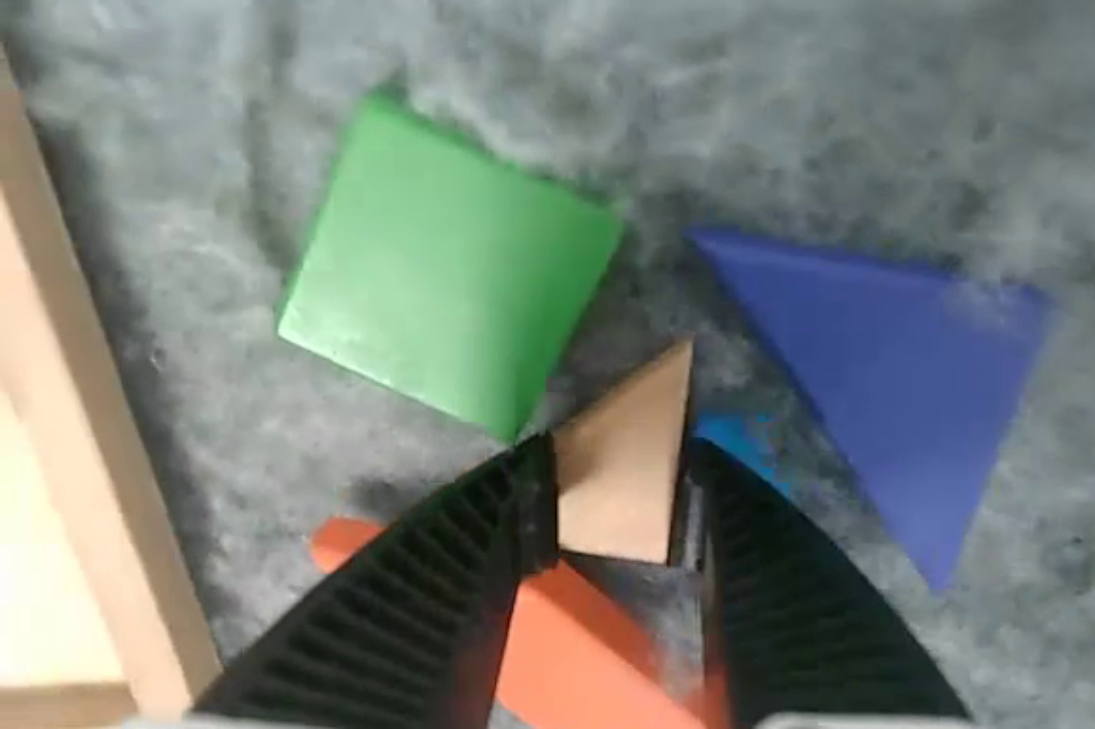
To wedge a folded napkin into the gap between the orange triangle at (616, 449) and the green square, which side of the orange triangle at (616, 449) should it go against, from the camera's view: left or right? Left.
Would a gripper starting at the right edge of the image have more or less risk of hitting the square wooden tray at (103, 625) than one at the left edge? Less.
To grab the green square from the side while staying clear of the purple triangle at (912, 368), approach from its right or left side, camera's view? Left.
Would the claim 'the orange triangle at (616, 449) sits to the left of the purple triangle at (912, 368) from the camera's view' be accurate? Yes.
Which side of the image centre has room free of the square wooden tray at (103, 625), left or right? Right.
